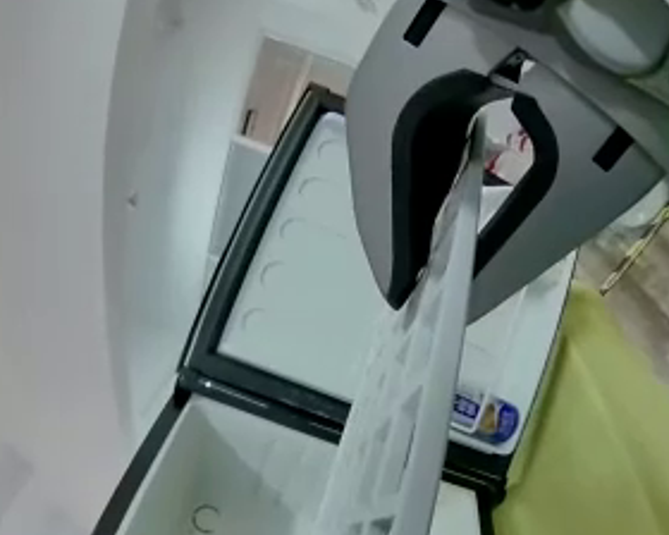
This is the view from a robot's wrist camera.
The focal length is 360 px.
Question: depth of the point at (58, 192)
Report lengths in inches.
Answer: 68.4

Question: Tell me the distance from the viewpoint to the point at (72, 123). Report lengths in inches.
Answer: 61.3

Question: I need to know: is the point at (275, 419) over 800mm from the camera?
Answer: Nope

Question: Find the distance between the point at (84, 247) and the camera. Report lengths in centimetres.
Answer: 190.2

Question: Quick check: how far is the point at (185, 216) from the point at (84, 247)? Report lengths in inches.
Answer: 59.1

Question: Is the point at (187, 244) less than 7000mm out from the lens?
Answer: Yep

